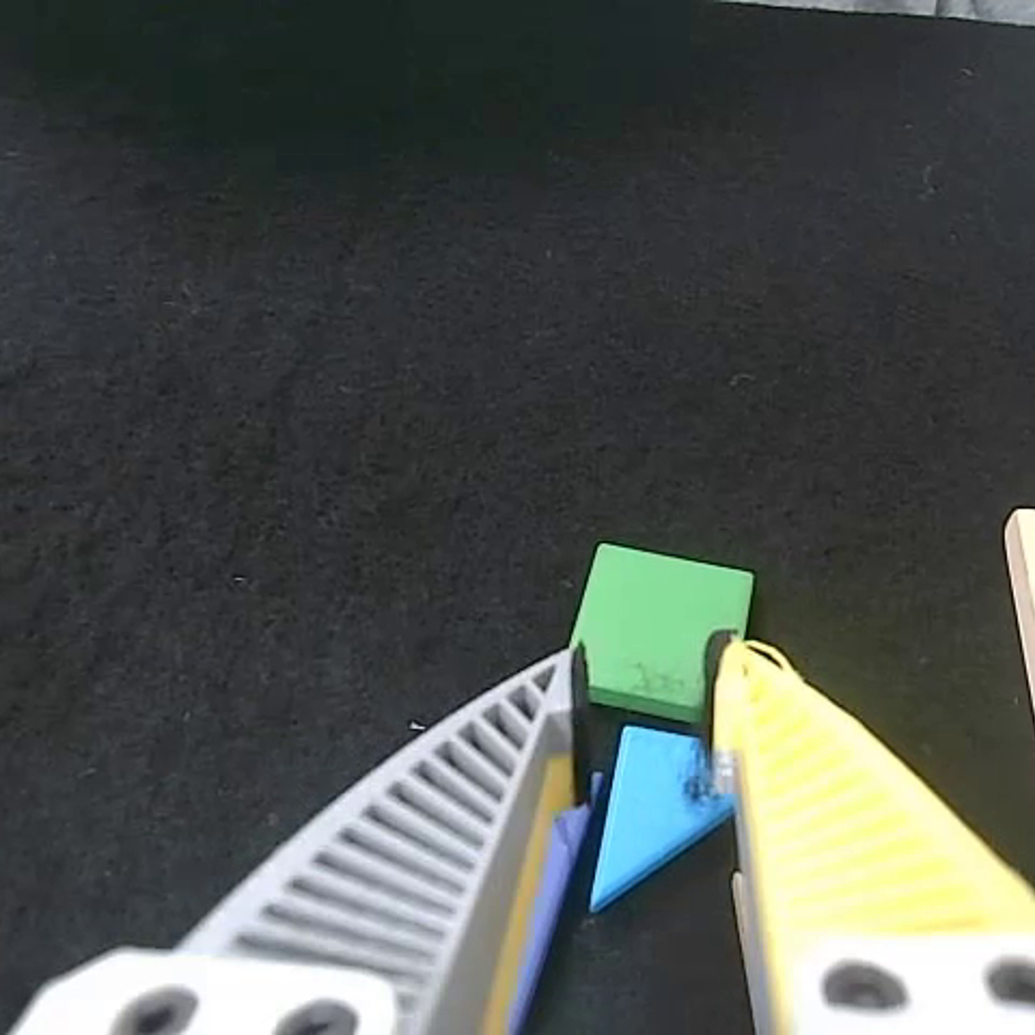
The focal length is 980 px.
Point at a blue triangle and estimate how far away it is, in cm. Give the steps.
Position in the image: (650, 807)
Endpoints: (607, 816), (707, 835)
Size in the image = √((707 − 607)² + (835 − 816)²) = 102 px
Actual size ≈ 1.8 cm
Depth = focal length × actual size ÷ size in the image = 980 × 1.8 ÷ 102 = 17.3 cm
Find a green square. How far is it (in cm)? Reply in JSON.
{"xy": [660, 613], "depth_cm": 20.3}
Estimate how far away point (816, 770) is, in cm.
10.9
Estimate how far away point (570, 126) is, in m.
0.320
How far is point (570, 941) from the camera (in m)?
0.173
